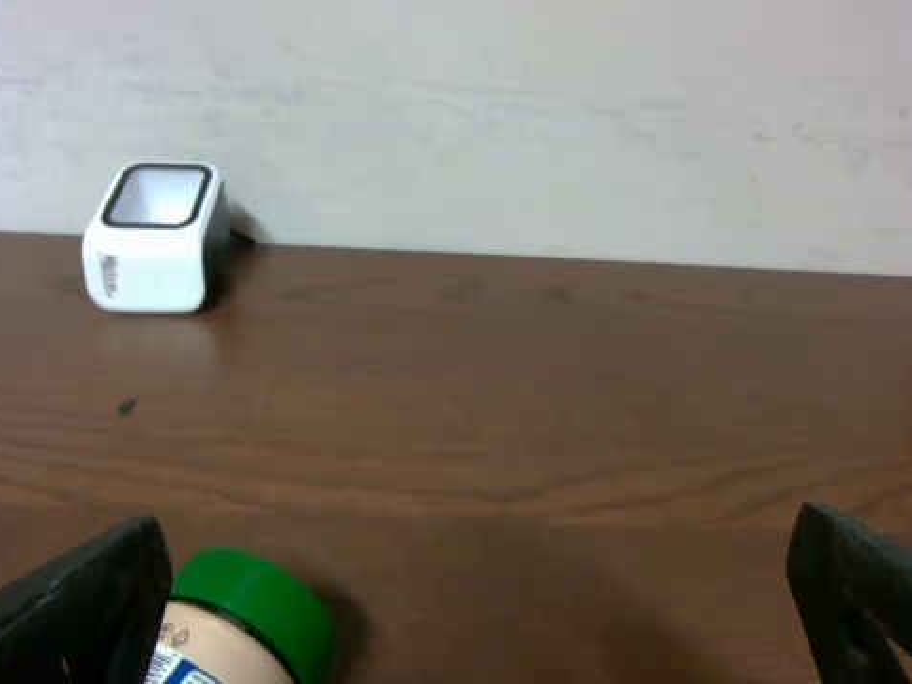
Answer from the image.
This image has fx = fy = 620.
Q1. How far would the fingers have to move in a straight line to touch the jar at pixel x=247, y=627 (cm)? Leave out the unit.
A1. 13.5

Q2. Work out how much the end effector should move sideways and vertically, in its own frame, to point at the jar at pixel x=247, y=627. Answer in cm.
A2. left: 7.0; down: 9.3

